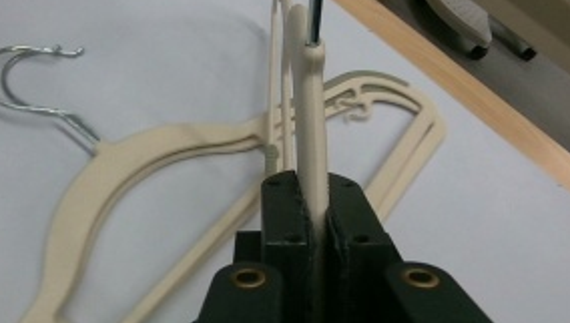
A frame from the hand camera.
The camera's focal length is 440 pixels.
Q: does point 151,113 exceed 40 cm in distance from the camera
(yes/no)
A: No.
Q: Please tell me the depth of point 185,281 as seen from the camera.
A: Close to 19.3 cm.
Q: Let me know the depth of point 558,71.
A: 197.3 cm or so.
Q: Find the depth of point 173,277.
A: Its depth is about 19.1 cm.
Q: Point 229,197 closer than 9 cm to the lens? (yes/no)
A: No.
